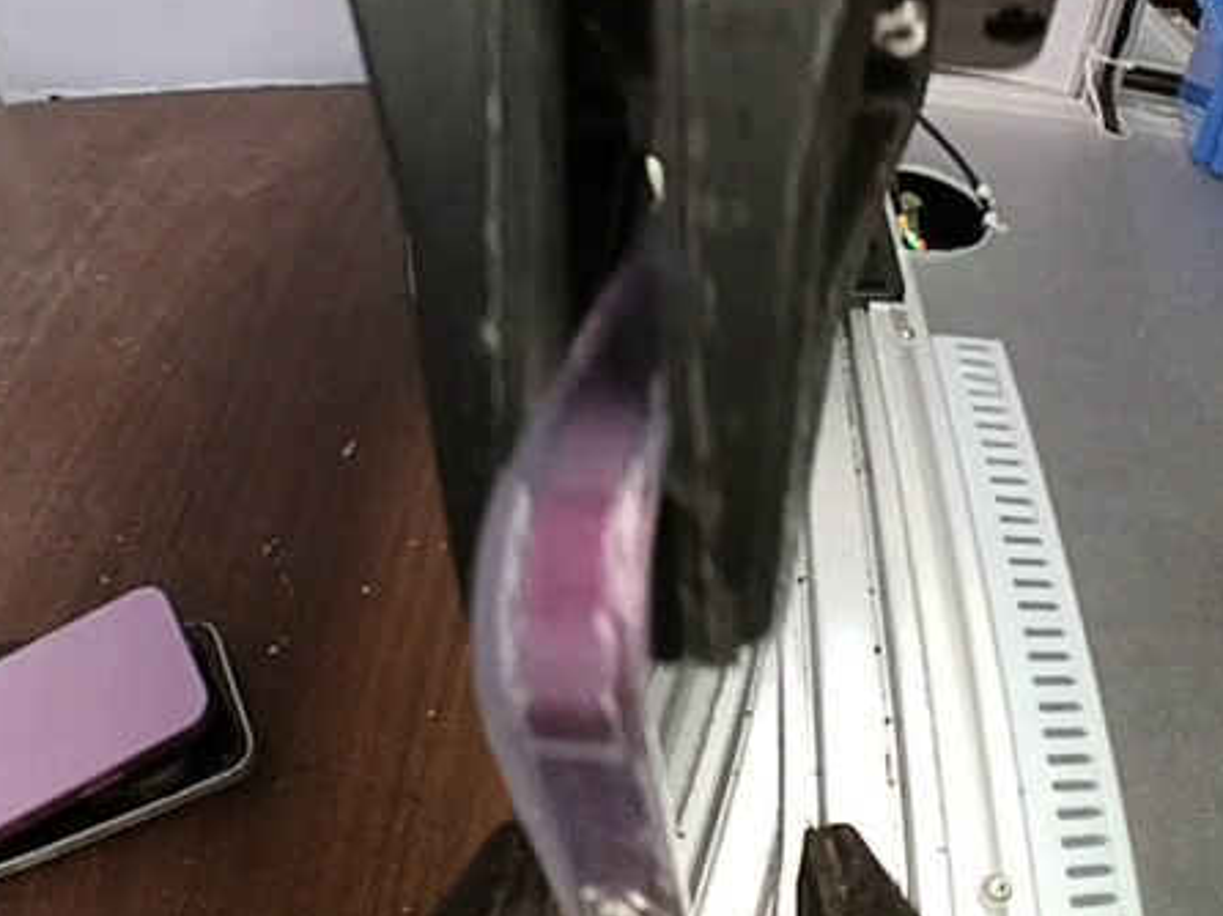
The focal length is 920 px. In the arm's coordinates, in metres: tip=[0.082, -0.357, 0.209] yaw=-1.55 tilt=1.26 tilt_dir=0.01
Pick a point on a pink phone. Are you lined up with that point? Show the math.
Pink phone: at (75, 708)
Where the gripper would land if lowered vertically: (679, 866)
Offset right in the image ≈ -0.208 m
Offset up in the image ≈ 0.086 m
Image right, in the arm's axes = (cos(yaw), sin(yaw)) = (cos(-1.55), sin(-1.55)) = (0.021, -1.000)
Image up, in the arm's axes = (-sin(yaw), cos(yaw)) = (1.000, 0.021)
Move = offset right × image right + offset up × image up = -0.208 × (0.021, -1.000) + 0.086 × (1.000, 0.021) = (0.082, 0.210) m
Goal = tip + move = (0.082, -0.357) + (0.082, 0.210) = (0.164, -0.147) m
Distance to move = √(0.082² + 0.210²) = 0.225 m
Lined up (within 0.02 m)? 0.225 ≥ 0.02, so no
